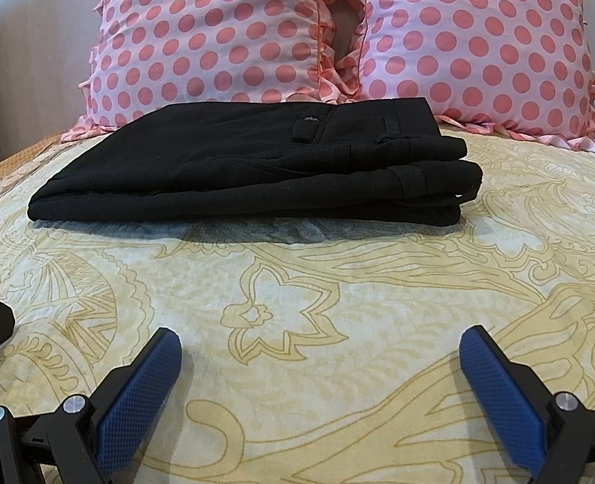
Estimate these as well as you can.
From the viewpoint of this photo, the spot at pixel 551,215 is 18.7 cm away.
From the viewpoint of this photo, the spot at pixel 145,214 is 18.7 cm away.
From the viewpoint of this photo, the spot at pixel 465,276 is 14.2 cm away.
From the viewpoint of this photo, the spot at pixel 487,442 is 7.6 cm away.
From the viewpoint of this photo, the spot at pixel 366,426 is 8.9 cm away.
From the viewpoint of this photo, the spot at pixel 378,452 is 8.1 cm away.
